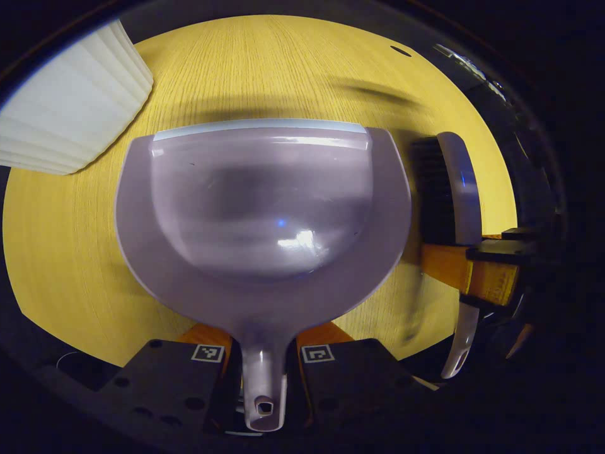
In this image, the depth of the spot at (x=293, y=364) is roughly 70 millimetres.
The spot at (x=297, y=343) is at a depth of 83 millimetres.
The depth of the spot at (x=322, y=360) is 66 millimetres.
